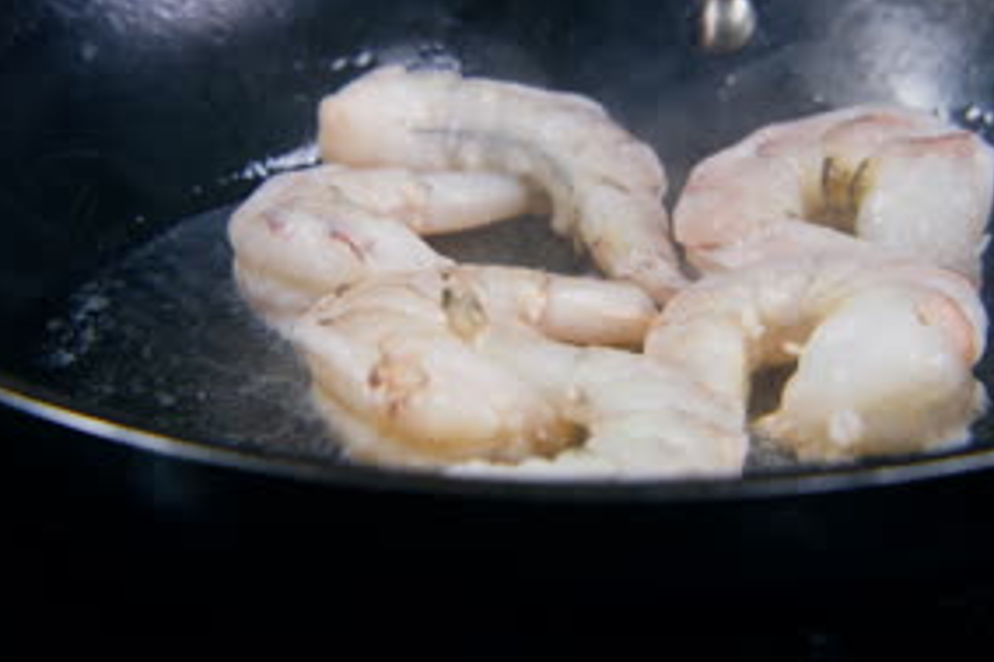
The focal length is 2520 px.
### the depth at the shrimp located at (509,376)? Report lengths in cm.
38.5 cm or so.

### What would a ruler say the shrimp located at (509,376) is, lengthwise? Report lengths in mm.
I make the shrimp located at (509,376) about 70 mm.

